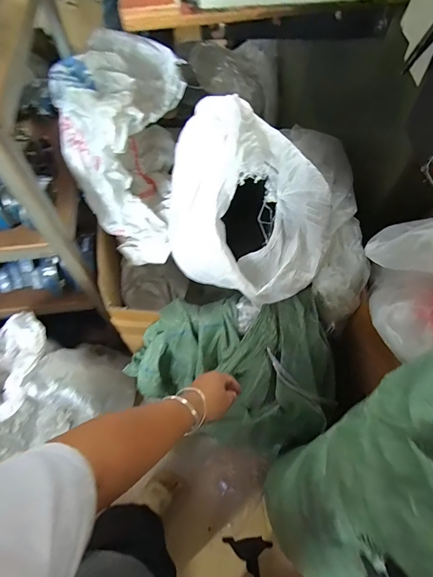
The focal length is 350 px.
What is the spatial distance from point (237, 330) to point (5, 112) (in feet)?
1.981

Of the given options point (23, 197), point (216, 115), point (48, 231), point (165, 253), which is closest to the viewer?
point (216, 115)

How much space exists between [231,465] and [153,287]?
0.622 metres

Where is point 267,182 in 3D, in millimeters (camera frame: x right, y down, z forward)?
(103, -214, 702)

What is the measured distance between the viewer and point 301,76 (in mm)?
1308

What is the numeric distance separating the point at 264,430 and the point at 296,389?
0.185 meters

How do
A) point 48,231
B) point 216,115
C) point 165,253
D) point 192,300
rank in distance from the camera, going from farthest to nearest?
1. point 192,300
2. point 165,253
3. point 48,231
4. point 216,115

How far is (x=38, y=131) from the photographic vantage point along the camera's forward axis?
0.964 metres

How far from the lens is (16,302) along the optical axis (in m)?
1.012

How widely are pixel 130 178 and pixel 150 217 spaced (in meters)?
0.132

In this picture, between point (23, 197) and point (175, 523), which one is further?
point (175, 523)

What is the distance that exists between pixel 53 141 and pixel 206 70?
114.5cm

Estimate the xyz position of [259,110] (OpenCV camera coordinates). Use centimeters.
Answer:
(20.1, -82.9, 161.1)

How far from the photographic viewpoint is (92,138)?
763 mm

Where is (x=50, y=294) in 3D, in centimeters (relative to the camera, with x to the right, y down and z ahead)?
(-49.4, 1.7, 102.8)

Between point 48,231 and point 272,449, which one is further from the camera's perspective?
point 272,449

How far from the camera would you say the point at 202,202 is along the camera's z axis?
70.7 centimetres

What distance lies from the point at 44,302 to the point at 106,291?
283 millimetres

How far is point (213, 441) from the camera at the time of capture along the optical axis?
1.134 metres

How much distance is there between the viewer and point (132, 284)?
3.537 ft

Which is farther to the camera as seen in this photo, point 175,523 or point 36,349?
point 175,523

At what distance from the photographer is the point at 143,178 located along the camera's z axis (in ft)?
3.274

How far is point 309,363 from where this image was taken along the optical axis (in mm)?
810
